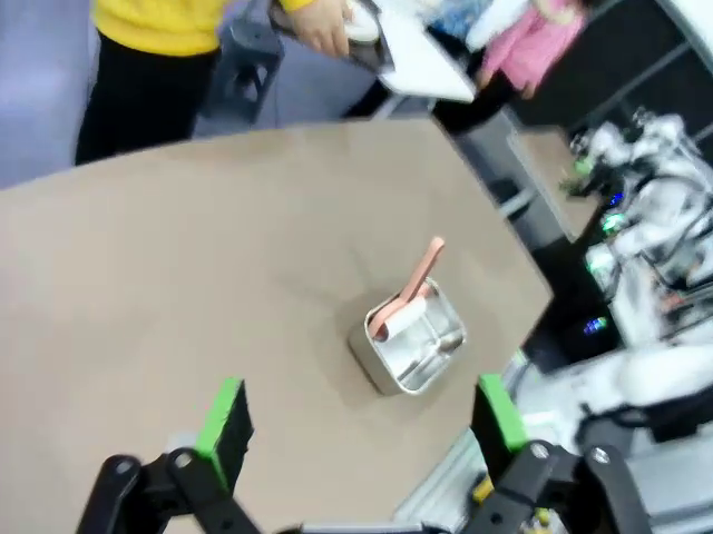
camera depth of the point at column 450, row 421	0.602 m
distance camera to the point at column 210, row 114	1.657 m
farther item, the point at column 39, row 102 vs the point at column 318, row 83	the point at column 318, row 83
